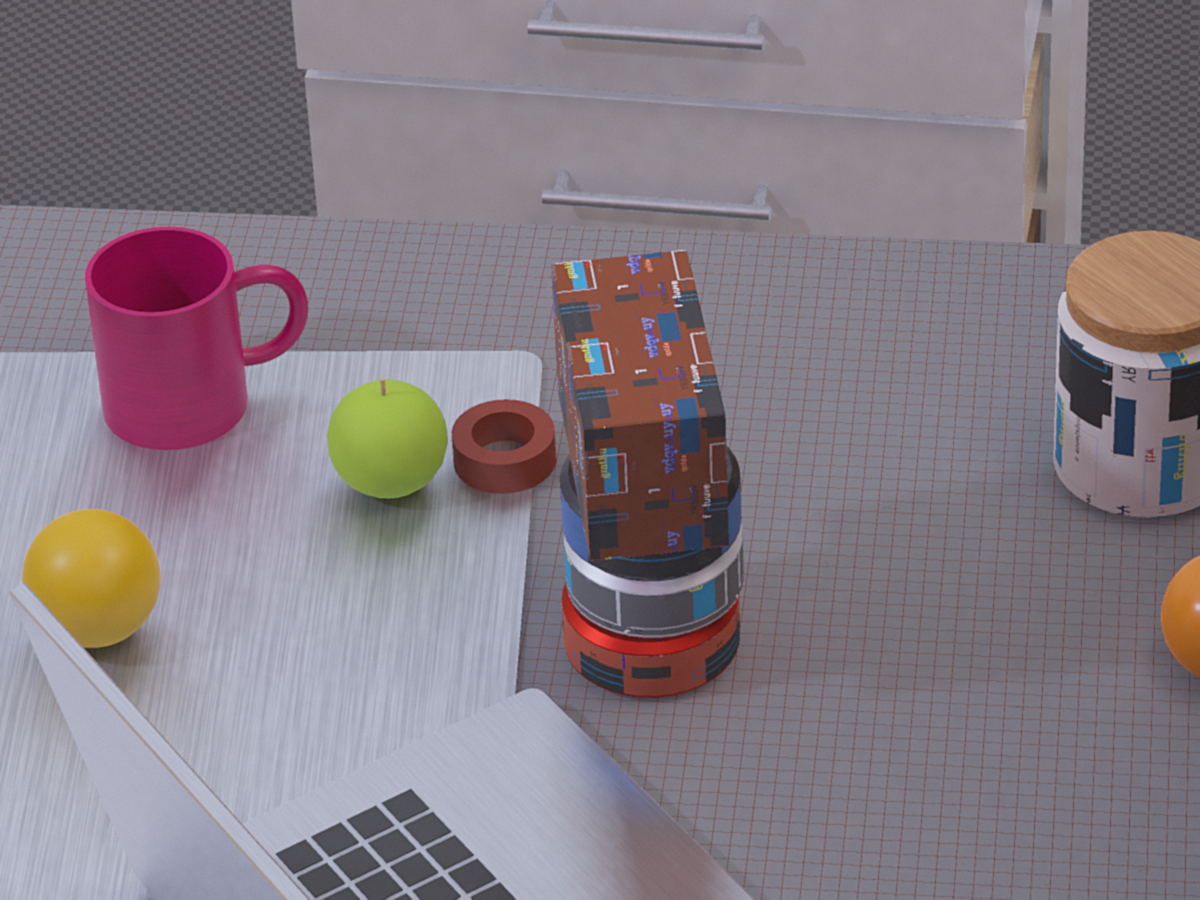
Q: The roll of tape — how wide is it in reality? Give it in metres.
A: 0.05
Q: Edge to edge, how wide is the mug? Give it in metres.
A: 0.11
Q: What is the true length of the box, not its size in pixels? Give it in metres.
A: 0.15
